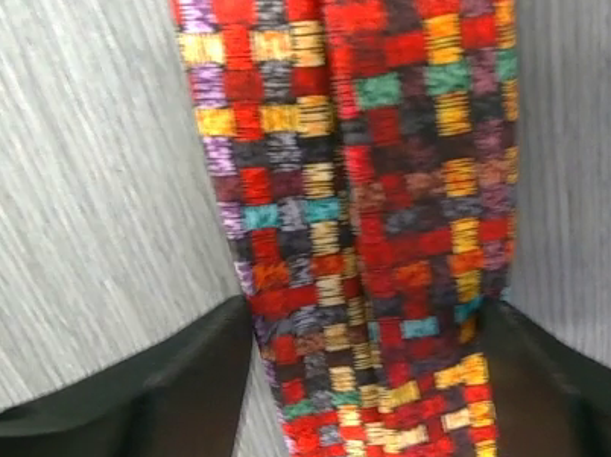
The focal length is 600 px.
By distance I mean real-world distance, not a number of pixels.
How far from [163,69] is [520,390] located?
0.315ft

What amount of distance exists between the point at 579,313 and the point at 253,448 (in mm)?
103

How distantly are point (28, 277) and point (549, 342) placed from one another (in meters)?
0.125

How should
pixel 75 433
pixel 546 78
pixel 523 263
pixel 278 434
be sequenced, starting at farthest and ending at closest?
pixel 278 434, pixel 523 263, pixel 546 78, pixel 75 433

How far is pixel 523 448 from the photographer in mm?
106

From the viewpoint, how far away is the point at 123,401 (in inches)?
3.32

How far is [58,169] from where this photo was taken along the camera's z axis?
0.464 feet

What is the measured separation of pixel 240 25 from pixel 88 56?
1.41 inches

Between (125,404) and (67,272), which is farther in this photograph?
(67,272)

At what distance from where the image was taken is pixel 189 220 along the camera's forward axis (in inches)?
5.66

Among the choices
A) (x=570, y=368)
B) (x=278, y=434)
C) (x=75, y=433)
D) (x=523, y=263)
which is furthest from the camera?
(x=278, y=434)

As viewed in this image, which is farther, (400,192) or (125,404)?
(400,192)

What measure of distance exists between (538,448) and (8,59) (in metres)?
0.128

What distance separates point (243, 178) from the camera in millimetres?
124

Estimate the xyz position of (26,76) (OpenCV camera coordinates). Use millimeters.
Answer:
(-58, -32, 131)

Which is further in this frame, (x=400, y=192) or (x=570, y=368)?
(x=400, y=192)

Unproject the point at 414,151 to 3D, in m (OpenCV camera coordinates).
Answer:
(0.022, -0.015, 0.118)

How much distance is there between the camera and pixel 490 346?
134mm

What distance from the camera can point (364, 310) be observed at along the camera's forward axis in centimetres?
13.8

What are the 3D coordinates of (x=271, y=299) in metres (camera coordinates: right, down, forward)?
(-0.007, 0.016, 0.137)

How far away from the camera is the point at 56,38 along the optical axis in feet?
0.416

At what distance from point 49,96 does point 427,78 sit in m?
0.080

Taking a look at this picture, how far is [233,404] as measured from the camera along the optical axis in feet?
0.432
